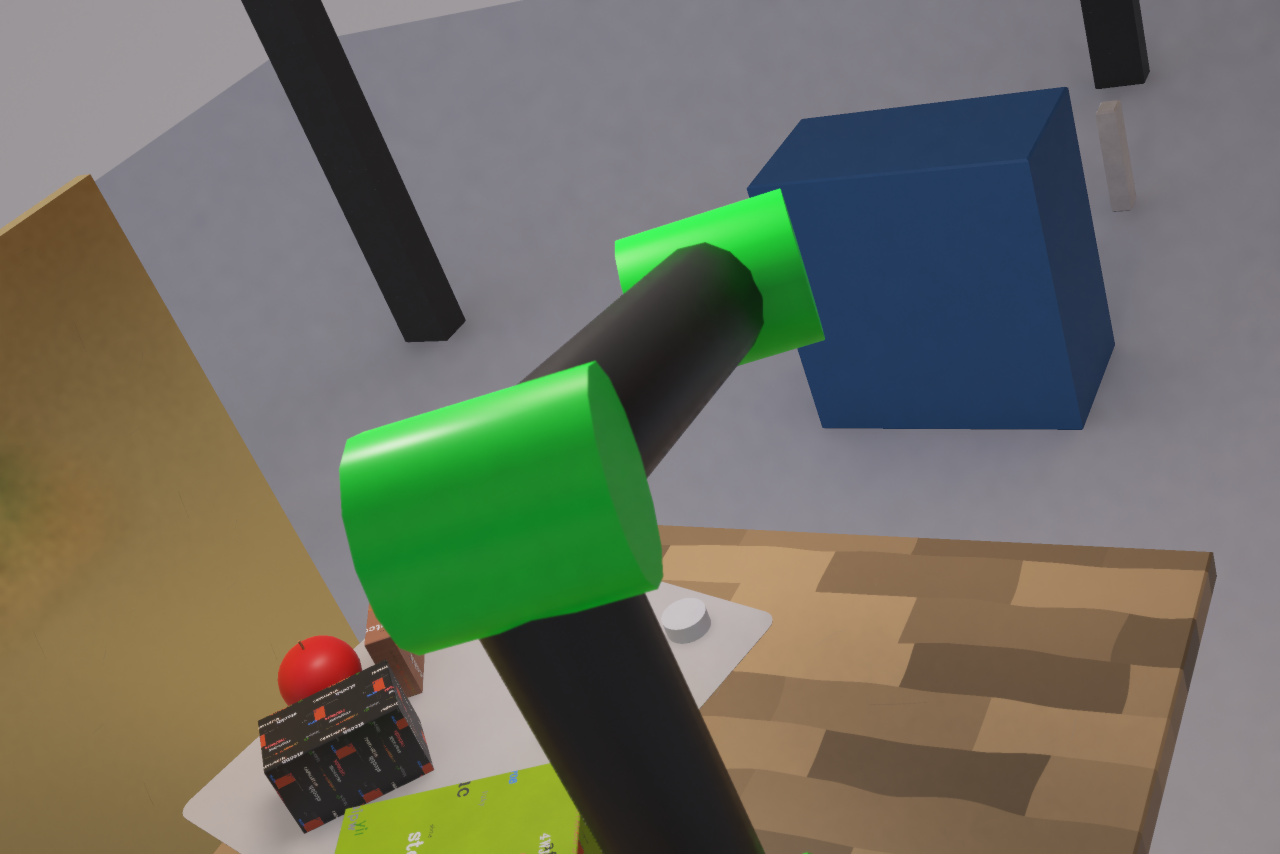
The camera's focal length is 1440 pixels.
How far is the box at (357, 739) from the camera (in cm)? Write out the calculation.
Actual size ≈ 12.8 cm
Edges: (270, 782), (414, 711)
Size in pixels = √((414 − 270)² + (782 − 711)²) = 161 px
Depth = focal length × actual size ÷ size in pixels = 1440 × 12.8 ÷ 161 = 114.5 cm
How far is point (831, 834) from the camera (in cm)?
102.3
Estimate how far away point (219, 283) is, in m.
4.569
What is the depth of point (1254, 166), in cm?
305.8
